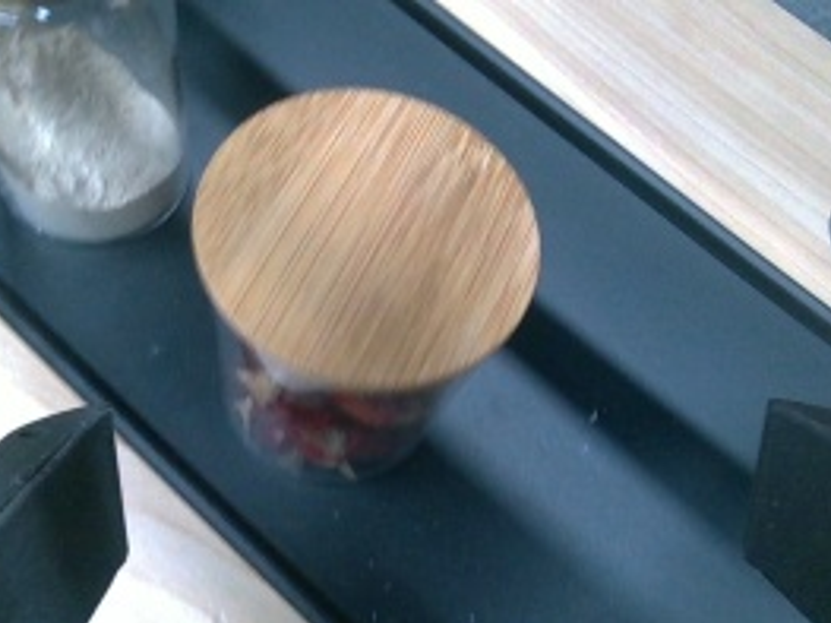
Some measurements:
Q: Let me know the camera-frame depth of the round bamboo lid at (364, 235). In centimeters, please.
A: 13.3 centimeters.
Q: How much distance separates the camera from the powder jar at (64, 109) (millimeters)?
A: 166 millimeters.
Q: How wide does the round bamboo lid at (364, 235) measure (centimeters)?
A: 6.7 centimeters.
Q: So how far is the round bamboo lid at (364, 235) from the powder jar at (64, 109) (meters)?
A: 0.089 meters.
